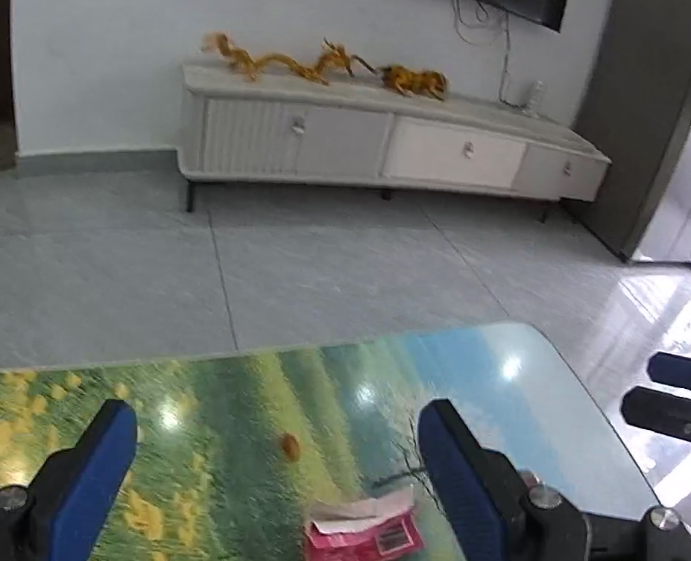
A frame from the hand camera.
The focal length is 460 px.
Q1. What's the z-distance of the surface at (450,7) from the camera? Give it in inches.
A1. About 57.8 in.

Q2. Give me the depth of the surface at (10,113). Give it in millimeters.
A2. About 1612 mm.

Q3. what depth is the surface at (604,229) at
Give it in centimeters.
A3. About 193.8 cm.

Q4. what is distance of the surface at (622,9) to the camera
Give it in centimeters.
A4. About 159.1 cm.

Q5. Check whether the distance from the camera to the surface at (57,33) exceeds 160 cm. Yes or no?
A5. No.

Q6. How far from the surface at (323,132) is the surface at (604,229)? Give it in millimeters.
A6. About 1456 mm.

